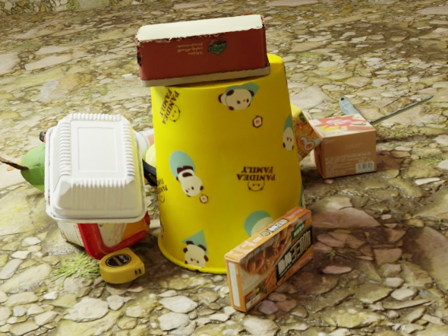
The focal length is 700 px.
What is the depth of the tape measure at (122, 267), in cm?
95.3
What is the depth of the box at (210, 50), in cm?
89.9
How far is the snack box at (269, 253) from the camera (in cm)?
88.9
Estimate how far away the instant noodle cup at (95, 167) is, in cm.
96.6
